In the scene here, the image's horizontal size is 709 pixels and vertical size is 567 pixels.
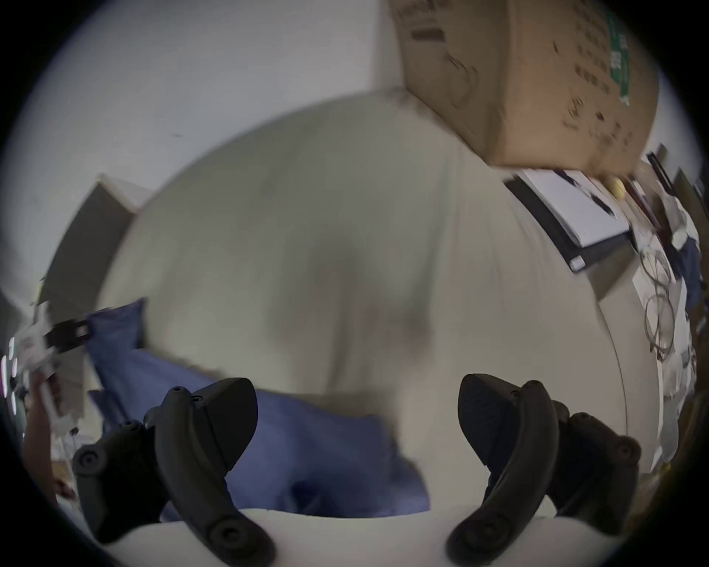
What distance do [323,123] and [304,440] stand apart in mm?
576

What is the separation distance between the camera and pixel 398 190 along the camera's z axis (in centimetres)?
24.4

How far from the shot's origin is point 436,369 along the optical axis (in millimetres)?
150

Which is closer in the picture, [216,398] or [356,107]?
[216,398]

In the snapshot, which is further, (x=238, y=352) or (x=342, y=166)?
(x=342, y=166)

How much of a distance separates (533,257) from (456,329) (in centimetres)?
12.5

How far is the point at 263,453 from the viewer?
139mm

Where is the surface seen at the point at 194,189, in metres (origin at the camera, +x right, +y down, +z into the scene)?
(-0.423, -0.252, 0.414)

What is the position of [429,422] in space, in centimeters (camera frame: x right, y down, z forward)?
(5.8, 10.7, 13.3)

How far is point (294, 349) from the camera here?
0.589ft

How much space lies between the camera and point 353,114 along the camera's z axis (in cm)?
39.7

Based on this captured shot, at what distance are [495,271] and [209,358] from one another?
314 millimetres

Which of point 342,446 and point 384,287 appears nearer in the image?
point 342,446

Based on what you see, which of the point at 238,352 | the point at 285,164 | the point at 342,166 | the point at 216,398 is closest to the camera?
the point at 216,398

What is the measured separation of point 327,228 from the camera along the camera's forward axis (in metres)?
0.235

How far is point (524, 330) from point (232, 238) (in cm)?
36.6

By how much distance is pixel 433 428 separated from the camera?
0.426ft

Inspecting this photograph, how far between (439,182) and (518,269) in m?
0.147

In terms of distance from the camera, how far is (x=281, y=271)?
22.0 cm

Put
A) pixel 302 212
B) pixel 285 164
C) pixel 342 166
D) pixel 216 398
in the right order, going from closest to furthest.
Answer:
pixel 216 398 → pixel 302 212 → pixel 342 166 → pixel 285 164

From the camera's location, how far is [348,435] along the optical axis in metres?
0.139

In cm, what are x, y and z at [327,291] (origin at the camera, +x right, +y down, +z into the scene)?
(-2.5, 0.7, 19.9)
